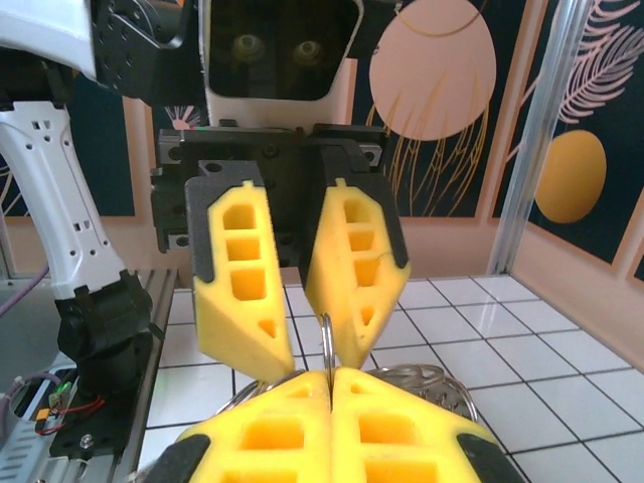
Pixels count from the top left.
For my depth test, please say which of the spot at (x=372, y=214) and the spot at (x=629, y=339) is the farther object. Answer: the spot at (x=629, y=339)
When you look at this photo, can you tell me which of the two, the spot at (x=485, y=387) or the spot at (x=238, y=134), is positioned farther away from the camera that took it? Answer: the spot at (x=485, y=387)
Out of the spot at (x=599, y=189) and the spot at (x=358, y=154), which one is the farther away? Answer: the spot at (x=599, y=189)
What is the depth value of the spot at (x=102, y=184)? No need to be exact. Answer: 692 millimeters
